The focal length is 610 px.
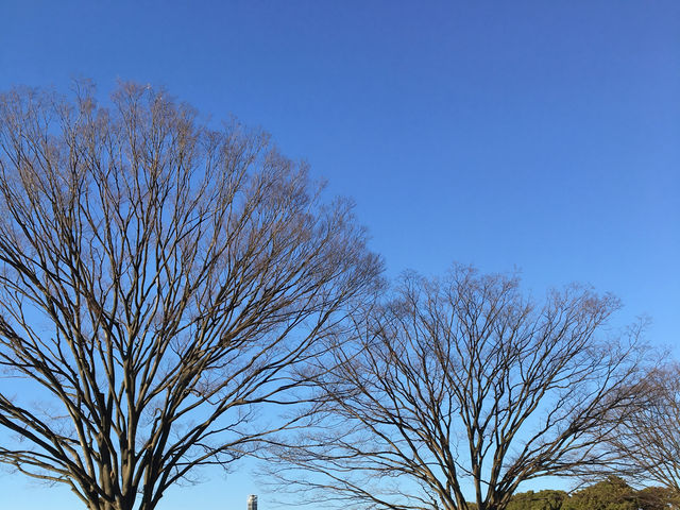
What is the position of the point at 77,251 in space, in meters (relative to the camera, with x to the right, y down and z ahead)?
(-4.11, -0.06, 9.59)

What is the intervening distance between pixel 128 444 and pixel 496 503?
8806 millimetres

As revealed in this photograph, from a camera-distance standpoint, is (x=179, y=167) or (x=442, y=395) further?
(x=442, y=395)

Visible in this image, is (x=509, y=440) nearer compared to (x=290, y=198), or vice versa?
(x=290, y=198)

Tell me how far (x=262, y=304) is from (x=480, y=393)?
22.8 ft

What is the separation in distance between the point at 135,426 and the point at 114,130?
472cm

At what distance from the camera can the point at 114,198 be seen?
9.88 meters

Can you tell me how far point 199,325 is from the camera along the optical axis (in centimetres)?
1059

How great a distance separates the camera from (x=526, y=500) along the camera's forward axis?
66.7ft

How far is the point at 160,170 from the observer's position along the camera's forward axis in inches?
388

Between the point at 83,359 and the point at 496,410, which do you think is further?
the point at 496,410

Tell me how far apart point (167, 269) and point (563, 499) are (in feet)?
53.3

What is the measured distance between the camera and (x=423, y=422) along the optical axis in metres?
14.8

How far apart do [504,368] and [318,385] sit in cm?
570

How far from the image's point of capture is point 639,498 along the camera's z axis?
18.0m

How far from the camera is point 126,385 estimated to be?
9.84m

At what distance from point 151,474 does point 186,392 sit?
1353mm

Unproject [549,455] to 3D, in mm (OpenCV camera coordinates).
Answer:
(4942, 4716, 14453)

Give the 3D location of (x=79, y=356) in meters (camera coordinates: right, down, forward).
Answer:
(-4.12, 1.60, 9.70)

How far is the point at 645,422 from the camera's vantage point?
18828mm

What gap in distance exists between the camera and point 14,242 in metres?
9.72
